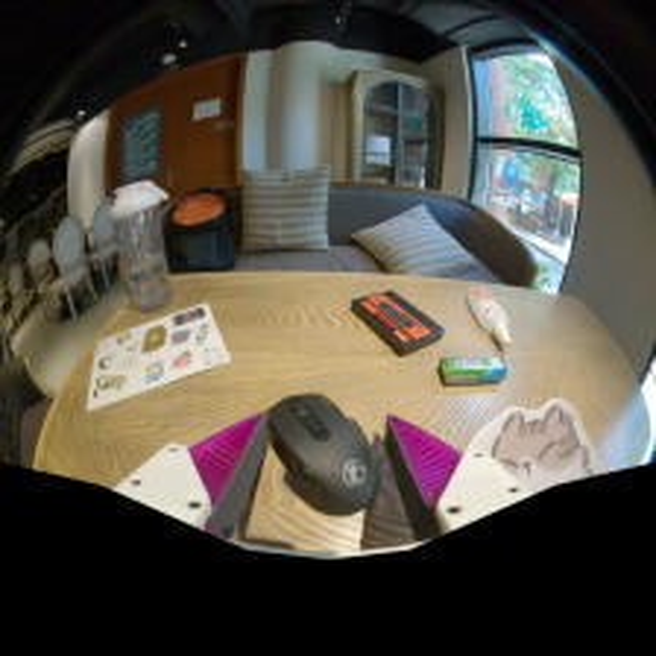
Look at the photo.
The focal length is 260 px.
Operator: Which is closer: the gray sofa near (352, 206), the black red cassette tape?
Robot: The black red cassette tape.
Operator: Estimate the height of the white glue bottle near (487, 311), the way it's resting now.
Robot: 2.5 centimetres.
